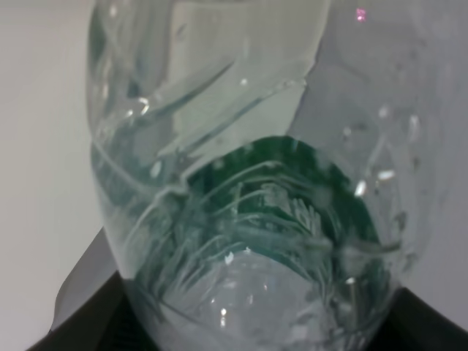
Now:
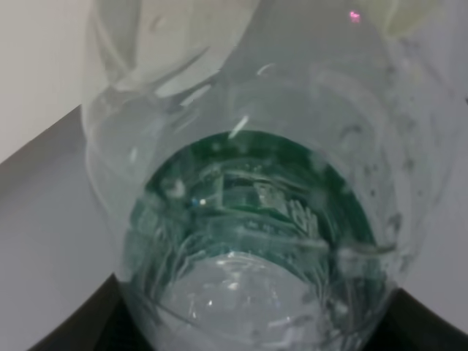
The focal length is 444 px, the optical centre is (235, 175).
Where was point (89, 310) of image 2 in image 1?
on the gripper
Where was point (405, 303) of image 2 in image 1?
on the gripper
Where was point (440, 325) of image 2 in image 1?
on the gripper
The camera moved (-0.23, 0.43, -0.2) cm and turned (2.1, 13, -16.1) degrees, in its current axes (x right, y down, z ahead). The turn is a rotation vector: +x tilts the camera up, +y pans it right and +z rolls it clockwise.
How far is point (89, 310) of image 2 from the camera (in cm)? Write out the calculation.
In image 1: it moves with the camera, so can't triangulate
Depth ~ 9.8 cm
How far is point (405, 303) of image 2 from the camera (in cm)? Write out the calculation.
In image 1: it moves with the camera, so can't triangulate
Depth ~ 10.6 cm
